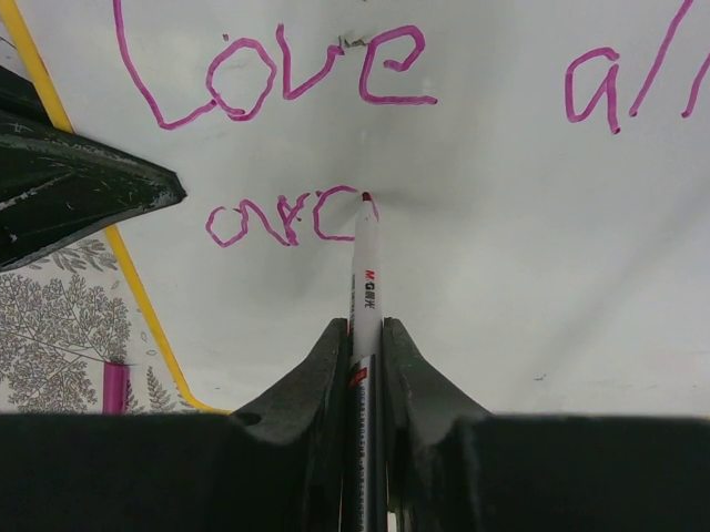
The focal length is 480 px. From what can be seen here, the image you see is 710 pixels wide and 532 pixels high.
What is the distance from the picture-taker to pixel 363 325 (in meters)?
0.133

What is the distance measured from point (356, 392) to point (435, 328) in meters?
0.135

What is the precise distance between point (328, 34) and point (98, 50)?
0.241ft

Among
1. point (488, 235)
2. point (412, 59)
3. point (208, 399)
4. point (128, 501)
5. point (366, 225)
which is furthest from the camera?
point (208, 399)

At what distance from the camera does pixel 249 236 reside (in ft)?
0.662

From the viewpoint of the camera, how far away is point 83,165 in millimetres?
170

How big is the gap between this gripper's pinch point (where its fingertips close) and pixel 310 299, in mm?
83

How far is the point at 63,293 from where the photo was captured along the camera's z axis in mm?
338

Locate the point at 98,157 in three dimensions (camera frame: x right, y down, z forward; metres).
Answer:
(-0.090, -0.038, 0.169)

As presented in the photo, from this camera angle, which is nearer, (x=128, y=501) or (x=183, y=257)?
(x=128, y=501)

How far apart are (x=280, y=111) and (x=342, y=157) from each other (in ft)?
0.089

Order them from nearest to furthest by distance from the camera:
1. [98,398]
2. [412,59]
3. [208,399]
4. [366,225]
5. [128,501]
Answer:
1. [128,501]
2. [412,59]
3. [366,225]
4. [208,399]
5. [98,398]

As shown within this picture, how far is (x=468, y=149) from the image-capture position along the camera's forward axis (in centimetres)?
17.0

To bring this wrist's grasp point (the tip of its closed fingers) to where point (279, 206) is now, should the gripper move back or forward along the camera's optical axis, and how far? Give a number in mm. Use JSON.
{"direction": "forward", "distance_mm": 41}

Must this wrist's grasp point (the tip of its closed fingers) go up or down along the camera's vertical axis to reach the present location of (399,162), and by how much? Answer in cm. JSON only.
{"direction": "up", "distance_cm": 5.8}

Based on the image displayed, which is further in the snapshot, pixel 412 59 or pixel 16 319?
pixel 16 319

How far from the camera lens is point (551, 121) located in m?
0.161

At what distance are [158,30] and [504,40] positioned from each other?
105 mm

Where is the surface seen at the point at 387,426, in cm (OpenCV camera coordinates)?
(0.7, 3.3, 9.8)

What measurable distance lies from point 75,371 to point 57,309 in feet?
0.149

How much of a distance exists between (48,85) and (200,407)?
7.95 inches

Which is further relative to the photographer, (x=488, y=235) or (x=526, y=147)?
(x=488, y=235)

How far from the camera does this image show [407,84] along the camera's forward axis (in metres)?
0.155

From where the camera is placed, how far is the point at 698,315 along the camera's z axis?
23.2 cm

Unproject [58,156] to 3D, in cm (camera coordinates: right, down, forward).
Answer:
(-10.1, -3.7, 16.6)

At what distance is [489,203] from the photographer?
0.186 m

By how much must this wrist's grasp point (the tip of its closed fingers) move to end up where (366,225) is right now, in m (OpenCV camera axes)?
(0.001, -0.035, 0.028)
